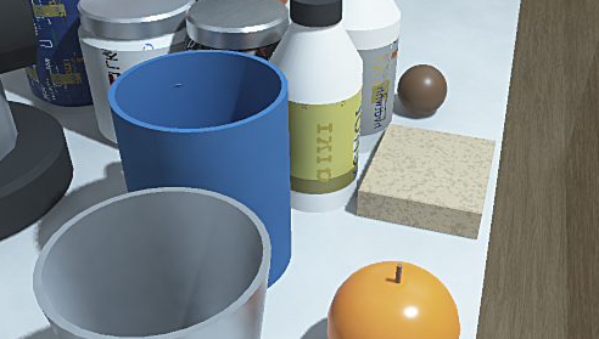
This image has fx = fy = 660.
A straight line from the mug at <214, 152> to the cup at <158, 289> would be seven centimetres long.
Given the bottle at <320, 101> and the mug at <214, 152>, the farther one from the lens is the bottle.
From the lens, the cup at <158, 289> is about thirty centimetres away.
